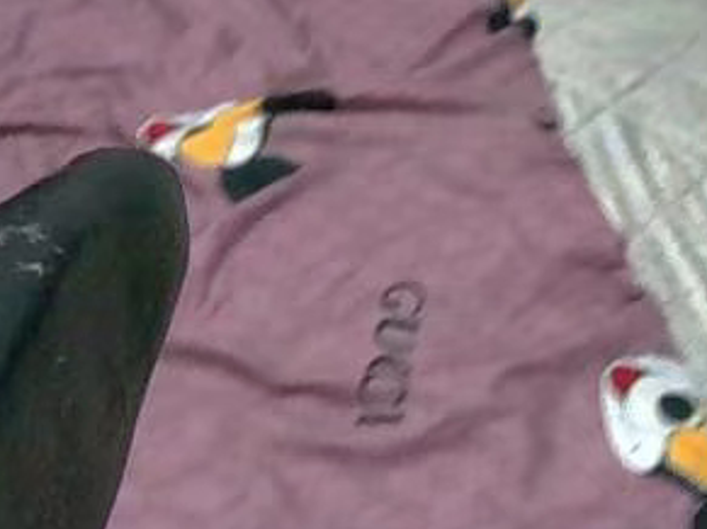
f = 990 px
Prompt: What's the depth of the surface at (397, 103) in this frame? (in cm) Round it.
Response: 67

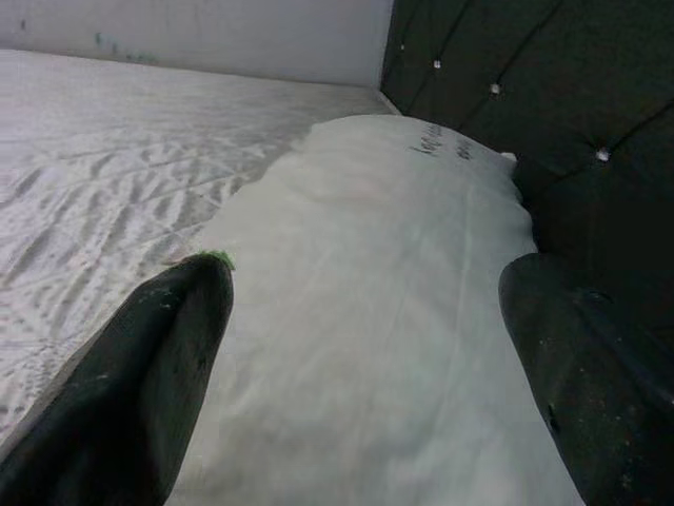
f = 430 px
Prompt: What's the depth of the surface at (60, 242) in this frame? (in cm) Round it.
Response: 50

